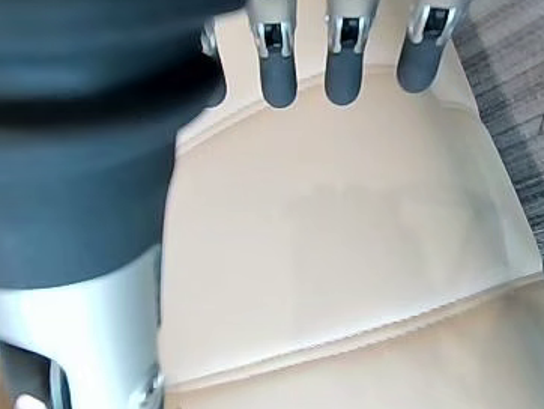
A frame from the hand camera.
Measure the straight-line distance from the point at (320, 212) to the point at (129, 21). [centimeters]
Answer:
26.4 cm
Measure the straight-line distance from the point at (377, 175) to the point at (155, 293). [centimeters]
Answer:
25.4 cm
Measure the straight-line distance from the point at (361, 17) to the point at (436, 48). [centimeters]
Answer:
2.8 cm
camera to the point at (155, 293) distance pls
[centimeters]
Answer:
8.5 cm
